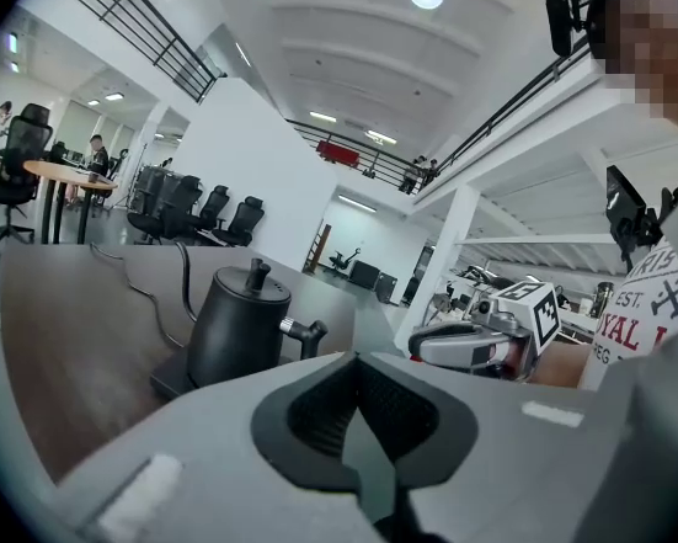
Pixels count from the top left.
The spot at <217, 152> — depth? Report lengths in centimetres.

I'd say 269.6 cm.

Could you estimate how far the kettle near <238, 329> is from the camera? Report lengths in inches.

Looks like 7.1 in.

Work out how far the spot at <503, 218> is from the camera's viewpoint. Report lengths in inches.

The spot at <503, 218> sits about 87.8 in away.

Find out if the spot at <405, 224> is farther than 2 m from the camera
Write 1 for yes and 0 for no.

1

